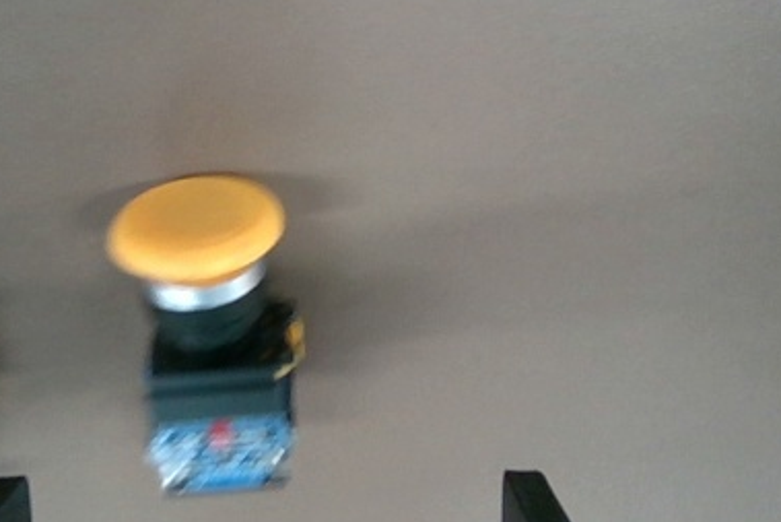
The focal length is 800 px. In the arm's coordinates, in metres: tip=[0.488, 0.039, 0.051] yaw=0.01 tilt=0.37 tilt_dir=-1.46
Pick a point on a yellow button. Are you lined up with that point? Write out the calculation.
Yellow button: pixel (202, 324)
Where the gripper would land: (272, 389)
Offset right in the picture ≈ -0.016 m
Offset up in the picture ≈ 0.018 m
Picture right, in the arm's axes = (cos(yaw), sin(yaw)) = (cos(0.01), sin(0.01)) = (1.000, 0.010)
Picture up, in the arm's axes = (-sin(yaw), cos(yaw)) = (-0.010, 1.000)
Move = offset right × picture right + offset up × picture up = -0.016 × (1.000, 0.010) + 0.018 × (-0.010, 1.000) = (-0.016, 0.018) m
Target = tip + move = (0.488, 0.039) + (-0.016, 0.018) = (0.472, 0.057) m
Length of the move = √((-0.016)² + 0.018²) = 0.024 m
Lined up (within 0.02 m)? 0.024 ≥ 0.02, so no
